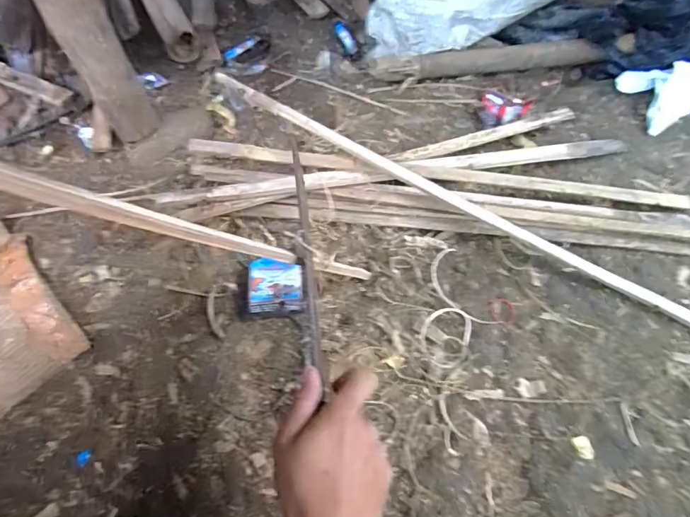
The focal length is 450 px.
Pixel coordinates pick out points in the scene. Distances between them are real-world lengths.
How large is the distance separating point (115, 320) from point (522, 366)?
1.684 ft

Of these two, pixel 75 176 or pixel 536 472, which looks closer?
pixel 536 472

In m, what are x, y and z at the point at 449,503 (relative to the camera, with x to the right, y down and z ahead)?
(0.109, 0.256, 0.474)

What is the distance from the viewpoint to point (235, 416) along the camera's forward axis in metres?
0.515

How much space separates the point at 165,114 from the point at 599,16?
75.7 centimetres

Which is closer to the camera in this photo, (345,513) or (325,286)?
(345,513)

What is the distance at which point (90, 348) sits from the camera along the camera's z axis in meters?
0.557

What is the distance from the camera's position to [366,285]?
0.588m

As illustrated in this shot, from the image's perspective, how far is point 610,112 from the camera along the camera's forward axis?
731 mm

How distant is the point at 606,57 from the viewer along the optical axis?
0.754 meters

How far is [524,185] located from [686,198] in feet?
0.737

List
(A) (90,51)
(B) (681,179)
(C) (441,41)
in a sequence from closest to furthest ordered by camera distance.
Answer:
(A) (90,51)
(B) (681,179)
(C) (441,41)

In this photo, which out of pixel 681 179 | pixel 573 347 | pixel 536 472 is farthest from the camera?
pixel 681 179

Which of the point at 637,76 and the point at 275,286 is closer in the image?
the point at 275,286

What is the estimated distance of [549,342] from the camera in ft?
1.801

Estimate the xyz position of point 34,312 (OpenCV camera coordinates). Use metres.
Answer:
(-0.410, 0.072, 0.573)

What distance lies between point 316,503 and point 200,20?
0.762m

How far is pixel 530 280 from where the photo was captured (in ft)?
1.919

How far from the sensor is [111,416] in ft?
1.700

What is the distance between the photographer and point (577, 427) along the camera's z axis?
0.506 metres

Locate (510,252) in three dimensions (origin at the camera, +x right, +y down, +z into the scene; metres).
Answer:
(0.221, -0.009, 0.607)

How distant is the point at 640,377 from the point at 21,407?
0.728 metres

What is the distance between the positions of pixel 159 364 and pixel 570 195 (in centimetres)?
59.1
